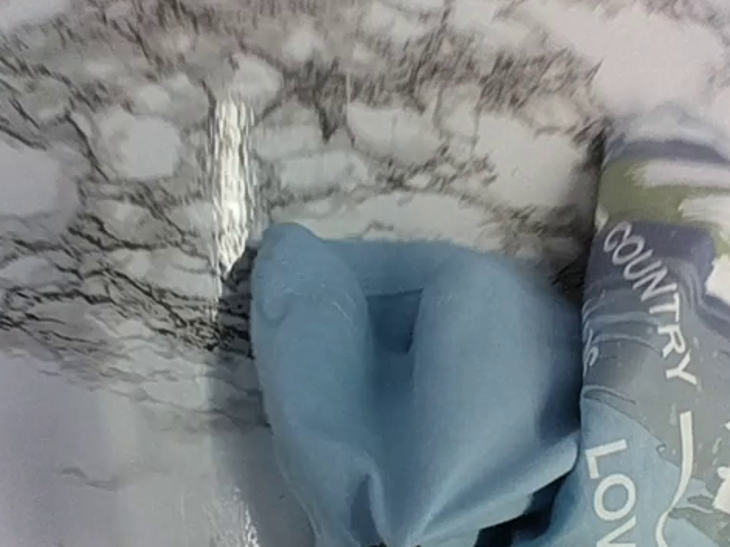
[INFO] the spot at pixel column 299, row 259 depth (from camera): 0.162 m
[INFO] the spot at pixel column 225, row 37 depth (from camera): 0.169 m
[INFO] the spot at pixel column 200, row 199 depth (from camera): 0.164 m
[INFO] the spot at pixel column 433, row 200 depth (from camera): 0.199 m
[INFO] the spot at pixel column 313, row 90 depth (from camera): 0.182 m
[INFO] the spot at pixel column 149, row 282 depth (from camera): 0.156 m
